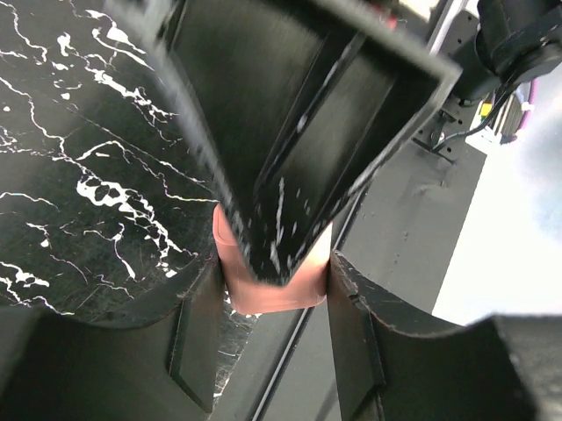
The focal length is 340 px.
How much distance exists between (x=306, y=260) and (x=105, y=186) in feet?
0.833

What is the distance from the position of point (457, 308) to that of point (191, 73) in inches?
14.89

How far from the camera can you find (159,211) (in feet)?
1.035

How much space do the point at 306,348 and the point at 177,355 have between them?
10.76 inches

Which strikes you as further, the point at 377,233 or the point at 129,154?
the point at 377,233

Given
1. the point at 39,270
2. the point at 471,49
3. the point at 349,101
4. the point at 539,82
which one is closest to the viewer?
the point at 349,101

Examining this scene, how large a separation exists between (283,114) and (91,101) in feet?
1.000

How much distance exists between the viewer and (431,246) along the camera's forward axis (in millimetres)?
369

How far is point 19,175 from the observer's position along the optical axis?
29.4 centimetres

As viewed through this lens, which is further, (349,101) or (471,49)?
(471,49)

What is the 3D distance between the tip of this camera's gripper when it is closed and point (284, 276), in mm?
38

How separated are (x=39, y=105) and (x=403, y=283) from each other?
0.388 m

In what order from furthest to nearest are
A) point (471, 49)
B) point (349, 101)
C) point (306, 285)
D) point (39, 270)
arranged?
point (471, 49)
point (39, 270)
point (306, 285)
point (349, 101)

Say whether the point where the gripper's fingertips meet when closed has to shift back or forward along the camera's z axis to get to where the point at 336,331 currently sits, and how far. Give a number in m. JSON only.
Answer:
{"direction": "back", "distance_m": 0.030}

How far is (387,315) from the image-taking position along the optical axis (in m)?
0.077

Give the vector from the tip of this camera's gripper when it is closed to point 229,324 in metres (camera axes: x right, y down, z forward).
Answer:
(-0.046, 0.083, 0.164)

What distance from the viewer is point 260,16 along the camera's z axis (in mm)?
74

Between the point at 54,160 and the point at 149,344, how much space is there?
1.026ft

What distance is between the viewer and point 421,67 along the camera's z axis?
7.2 cm

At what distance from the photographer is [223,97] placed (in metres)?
0.082

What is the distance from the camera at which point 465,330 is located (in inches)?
1.58

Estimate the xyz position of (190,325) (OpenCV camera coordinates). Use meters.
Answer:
(-0.022, 0.027, 0.082)

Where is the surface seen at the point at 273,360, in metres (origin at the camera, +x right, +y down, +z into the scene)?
(-0.008, 0.138, 0.320)

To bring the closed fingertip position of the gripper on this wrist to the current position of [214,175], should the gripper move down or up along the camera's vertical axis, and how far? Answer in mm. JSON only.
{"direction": "up", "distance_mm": 29}

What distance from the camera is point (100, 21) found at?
0.332 metres

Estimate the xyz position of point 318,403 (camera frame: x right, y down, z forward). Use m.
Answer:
(0.034, 0.176, 0.316)

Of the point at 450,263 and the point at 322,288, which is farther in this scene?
the point at 450,263
